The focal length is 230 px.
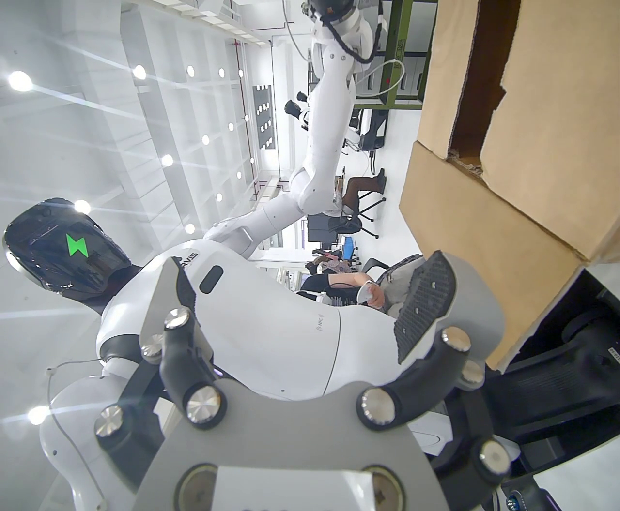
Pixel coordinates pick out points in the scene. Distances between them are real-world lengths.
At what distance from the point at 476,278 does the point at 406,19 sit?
5.993ft

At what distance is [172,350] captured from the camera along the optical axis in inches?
2.89

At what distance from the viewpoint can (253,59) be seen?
5.704m

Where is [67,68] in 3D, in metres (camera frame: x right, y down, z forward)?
(-3.100, -2.399, 2.702)

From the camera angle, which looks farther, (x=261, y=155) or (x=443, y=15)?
(x=261, y=155)

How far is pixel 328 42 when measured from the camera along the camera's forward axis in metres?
0.340

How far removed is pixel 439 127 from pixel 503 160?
0.132 m

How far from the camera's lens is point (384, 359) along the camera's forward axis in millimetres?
417

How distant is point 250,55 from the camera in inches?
223.42

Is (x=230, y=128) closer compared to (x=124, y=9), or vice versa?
(x=124, y=9)

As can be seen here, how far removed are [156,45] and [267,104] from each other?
111.88 inches

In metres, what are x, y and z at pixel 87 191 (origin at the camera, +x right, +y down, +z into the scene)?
(-3.106, -0.826, 3.208)

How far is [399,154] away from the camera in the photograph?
2566 millimetres

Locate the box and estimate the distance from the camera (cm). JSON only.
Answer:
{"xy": [533, 144], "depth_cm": 13.5}

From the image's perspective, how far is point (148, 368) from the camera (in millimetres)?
76

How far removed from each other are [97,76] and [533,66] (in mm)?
4884

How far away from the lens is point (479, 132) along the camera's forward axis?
12.72 inches

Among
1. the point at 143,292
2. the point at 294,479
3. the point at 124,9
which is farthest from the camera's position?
the point at 124,9
